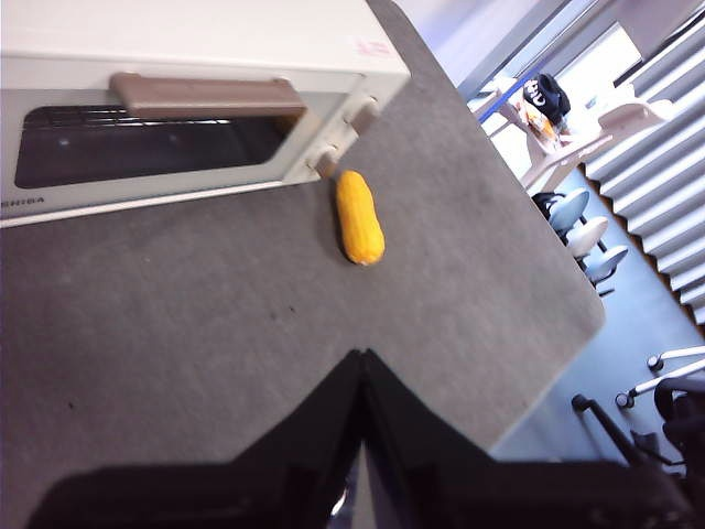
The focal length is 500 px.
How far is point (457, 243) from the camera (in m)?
0.75
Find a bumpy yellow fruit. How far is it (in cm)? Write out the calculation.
Location: (364, 237)
Edge pixels: (340, 222), (374, 213)
Apparent size = √((374 - 340)² + (222 - 213)²) = 35 px
True size ≈ 4.2 cm
Distance from the camera = focal length · true size / apparent size = 500 · 4.2 / 35 = 60.0 cm
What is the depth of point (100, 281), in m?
0.43
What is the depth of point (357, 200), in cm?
60.4
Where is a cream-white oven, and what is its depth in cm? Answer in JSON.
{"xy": [140, 101], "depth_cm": 29.8}
